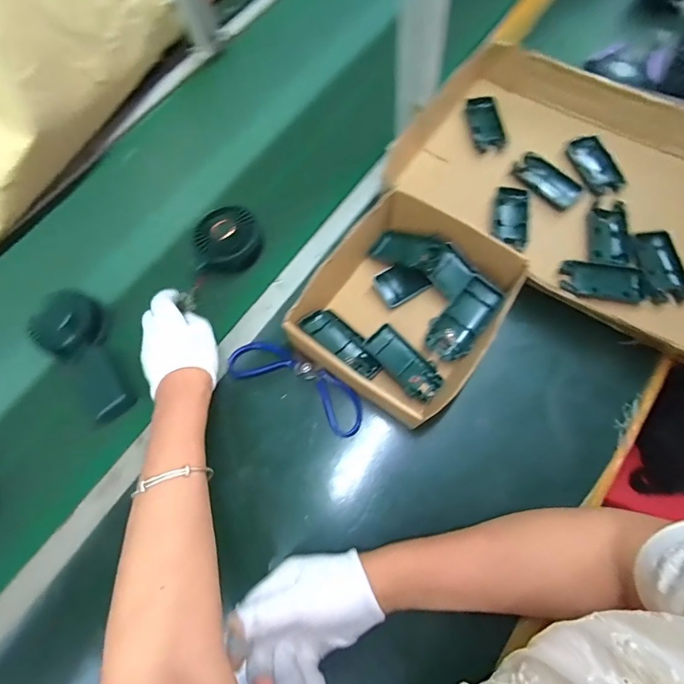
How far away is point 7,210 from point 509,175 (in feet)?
2.327

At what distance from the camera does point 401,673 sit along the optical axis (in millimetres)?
346

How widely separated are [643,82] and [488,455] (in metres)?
0.543

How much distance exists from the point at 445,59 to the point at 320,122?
531 millimetres

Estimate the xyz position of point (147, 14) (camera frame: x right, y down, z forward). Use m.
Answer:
(-0.308, -0.519, 0.607)

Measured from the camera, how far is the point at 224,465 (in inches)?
16.88

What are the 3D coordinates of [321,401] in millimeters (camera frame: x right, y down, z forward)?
(-23, 67, 431)

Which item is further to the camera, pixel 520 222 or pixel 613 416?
pixel 520 222

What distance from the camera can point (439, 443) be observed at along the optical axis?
40.4cm

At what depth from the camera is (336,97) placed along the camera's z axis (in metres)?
0.559

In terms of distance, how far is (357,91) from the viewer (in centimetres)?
54.7

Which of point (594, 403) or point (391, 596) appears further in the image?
point (594, 403)

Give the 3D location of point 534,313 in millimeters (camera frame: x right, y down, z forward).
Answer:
(229, -33, 456)

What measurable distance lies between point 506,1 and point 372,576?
102.2cm

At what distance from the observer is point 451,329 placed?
16.97 inches

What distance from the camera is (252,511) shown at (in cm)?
41.3

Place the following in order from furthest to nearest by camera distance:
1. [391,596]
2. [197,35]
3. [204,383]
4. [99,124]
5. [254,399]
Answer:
[197,35] → [99,124] → [254,399] → [204,383] → [391,596]

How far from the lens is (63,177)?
1.937 ft

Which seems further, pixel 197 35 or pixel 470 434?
pixel 197 35

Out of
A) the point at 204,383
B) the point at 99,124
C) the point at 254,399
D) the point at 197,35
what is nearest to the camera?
the point at 204,383

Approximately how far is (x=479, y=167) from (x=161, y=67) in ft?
1.860

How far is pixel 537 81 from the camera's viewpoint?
1.744 ft

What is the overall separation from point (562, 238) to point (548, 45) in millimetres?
611
